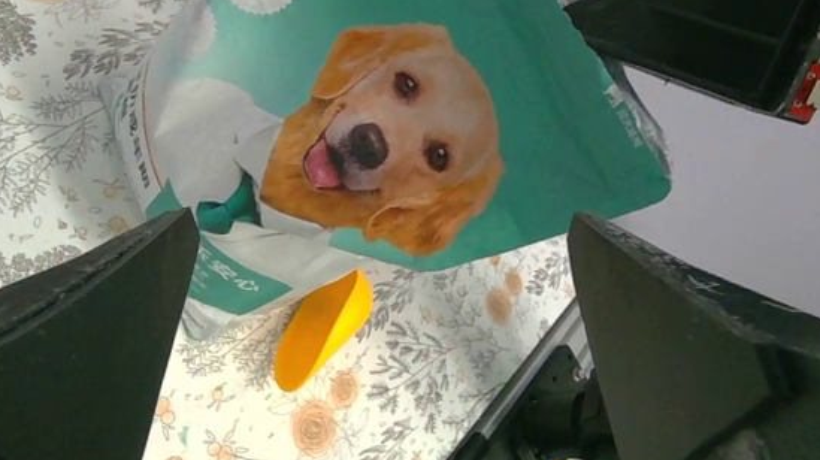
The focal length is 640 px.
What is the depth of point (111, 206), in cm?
47.0
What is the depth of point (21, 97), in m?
0.456
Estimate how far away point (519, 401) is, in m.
0.656
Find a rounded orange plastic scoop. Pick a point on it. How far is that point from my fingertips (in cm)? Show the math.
Where the fingertips would meet: pixel (379, 225), depth ≈ 14.9 cm
Rounded orange plastic scoop: pixel (335, 309), depth ≈ 50.3 cm
Ahead = object depth − fingertip depth = 50.3 − 14.9 = 35.4 cm
Right of the fingertips ≈ -3.9 cm
Down from the fingertips ≈ 11.1 cm
Total distance = √(ahead² + right² + down²) = √(35.4² + (-3.9)² + 11.1²) = 37.3 cm
